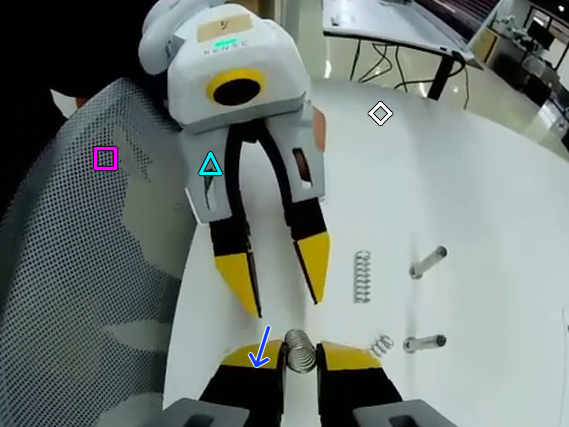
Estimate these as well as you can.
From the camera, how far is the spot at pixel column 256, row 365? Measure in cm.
8.1
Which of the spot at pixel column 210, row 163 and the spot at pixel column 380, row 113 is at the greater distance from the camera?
spot at pixel column 380, row 113
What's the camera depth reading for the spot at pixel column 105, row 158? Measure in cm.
18.6
